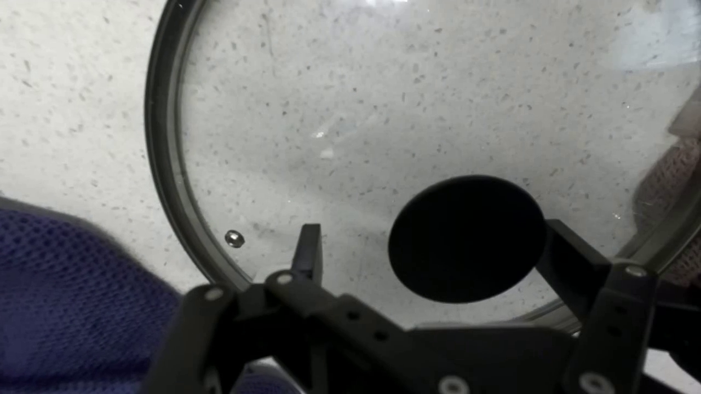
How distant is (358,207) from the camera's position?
21.7cm

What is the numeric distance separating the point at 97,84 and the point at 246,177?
0.079 meters

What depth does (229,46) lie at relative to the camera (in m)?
0.177

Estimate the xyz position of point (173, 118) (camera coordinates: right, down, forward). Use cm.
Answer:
(-8.4, -3.7, 18.8)

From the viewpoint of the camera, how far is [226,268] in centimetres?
22.7

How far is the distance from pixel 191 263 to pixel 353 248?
0.312 ft

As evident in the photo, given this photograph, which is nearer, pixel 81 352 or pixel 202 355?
pixel 202 355

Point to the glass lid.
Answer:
[350, 104]

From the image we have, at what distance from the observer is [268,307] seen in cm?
11.3

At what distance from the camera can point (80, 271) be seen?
208 millimetres

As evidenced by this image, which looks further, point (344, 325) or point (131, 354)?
point (131, 354)

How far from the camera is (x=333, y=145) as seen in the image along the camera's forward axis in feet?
0.655

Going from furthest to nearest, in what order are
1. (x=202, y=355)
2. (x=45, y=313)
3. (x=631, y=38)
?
(x=45, y=313)
(x=631, y=38)
(x=202, y=355)

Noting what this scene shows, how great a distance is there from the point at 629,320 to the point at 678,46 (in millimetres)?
151

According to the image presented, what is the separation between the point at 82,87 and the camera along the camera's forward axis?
18.6cm

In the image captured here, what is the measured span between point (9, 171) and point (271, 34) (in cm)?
15.6

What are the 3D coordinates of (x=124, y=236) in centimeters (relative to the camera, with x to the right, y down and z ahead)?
(-12.8, 2.2, 22.5)

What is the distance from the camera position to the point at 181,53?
0.570 feet
